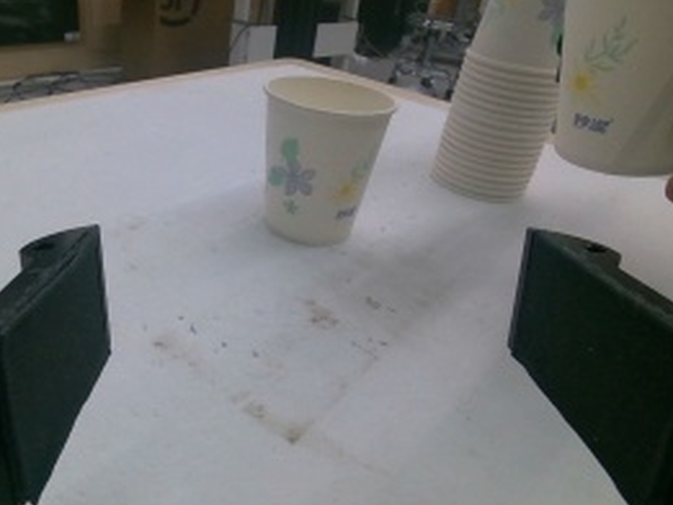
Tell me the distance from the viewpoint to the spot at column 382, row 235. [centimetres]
35 centimetres.
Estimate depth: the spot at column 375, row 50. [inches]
133 inches.
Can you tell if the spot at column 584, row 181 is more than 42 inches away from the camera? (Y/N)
N.
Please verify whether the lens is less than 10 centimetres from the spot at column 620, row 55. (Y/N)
N.
